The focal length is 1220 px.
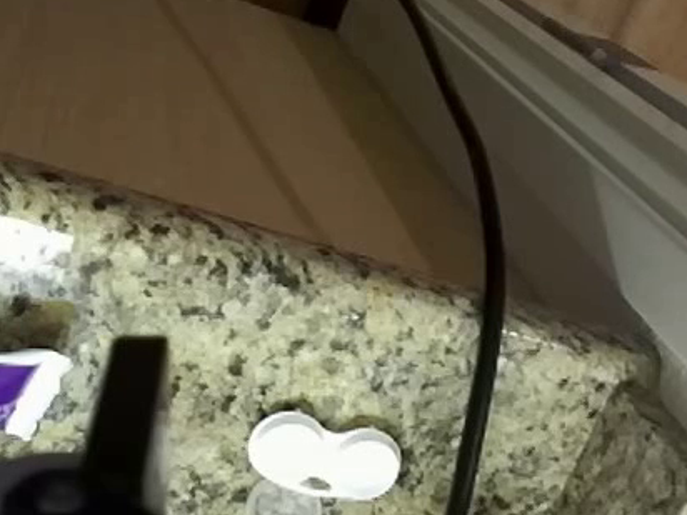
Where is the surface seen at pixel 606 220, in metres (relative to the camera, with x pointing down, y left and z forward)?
(-0.017, -0.124, 0.586)

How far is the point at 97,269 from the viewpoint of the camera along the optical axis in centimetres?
45.8

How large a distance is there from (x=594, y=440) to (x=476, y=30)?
17.16 inches

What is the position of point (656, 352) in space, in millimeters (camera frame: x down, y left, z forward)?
(39, -129, 513)

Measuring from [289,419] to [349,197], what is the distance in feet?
0.545

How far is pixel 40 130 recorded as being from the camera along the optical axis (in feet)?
1.778

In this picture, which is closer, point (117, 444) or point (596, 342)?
point (117, 444)

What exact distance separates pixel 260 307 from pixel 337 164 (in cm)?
22.1

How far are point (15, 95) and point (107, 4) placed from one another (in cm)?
35.8

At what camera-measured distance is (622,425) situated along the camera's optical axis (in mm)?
496

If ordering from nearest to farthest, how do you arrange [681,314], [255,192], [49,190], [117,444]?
[117,444]
[49,190]
[681,314]
[255,192]

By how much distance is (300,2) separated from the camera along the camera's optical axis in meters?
1.385

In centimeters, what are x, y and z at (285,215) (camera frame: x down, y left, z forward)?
(-1.9, 2.7, 55.9)

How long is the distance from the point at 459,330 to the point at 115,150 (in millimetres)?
182

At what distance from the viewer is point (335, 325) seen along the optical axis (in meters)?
0.483

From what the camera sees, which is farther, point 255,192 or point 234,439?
point 255,192

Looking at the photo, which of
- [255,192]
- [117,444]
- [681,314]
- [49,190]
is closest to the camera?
[117,444]

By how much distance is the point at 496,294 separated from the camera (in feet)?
1.600

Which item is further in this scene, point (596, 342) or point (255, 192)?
point (255, 192)

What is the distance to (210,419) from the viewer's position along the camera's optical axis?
0.489 meters

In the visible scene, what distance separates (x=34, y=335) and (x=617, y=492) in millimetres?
237

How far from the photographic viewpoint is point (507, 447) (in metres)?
0.511

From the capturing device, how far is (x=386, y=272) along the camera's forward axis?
493 mm
